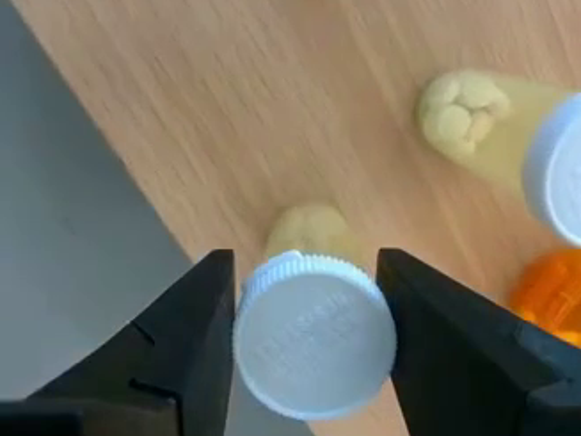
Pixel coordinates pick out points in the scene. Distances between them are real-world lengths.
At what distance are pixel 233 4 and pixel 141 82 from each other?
0.094 ft

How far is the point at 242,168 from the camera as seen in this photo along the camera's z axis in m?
0.147

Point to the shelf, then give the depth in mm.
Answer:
(286, 61), 139 mm

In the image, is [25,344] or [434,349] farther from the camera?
[25,344]

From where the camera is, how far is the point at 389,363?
96 mm

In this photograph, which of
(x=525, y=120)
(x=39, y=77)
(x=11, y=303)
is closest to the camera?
(x=525, y=120)

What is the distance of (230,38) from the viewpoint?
0.135 m

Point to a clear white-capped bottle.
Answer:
[313, 335]

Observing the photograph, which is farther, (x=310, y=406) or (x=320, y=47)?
(x=320, y=47)

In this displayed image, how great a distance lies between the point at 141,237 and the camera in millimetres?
194

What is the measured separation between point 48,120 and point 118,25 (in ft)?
0.196

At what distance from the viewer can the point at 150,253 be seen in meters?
0.197

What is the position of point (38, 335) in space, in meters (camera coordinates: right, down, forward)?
(-0.089, 0.041, 0.201)

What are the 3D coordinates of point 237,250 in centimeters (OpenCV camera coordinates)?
(-1.4, 0.8, 15.4)

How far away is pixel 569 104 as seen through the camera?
0.093m

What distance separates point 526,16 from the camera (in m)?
0.145

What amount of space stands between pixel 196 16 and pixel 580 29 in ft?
0.320

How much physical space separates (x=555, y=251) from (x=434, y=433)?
104 millimetres

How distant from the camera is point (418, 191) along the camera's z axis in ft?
0.512
